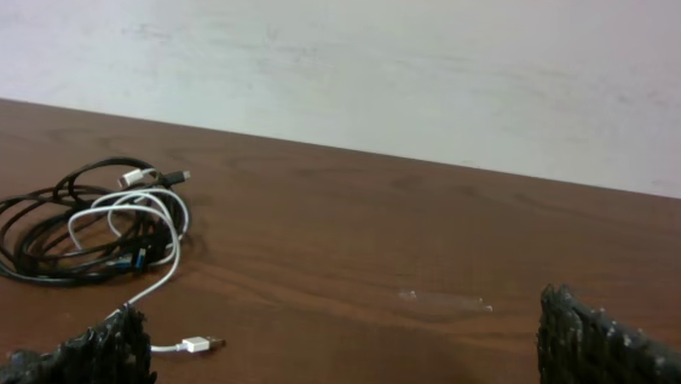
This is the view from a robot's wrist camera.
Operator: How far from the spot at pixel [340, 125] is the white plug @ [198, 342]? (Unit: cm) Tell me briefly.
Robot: Somewhere around 41.1 centimeters.
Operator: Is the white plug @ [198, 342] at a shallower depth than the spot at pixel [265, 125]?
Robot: Yes.
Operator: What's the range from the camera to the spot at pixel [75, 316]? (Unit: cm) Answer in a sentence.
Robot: I'd estimate 30.1 centimeters.
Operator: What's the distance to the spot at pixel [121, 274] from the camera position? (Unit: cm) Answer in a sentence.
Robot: I'd estimate 33.9 centimeters.
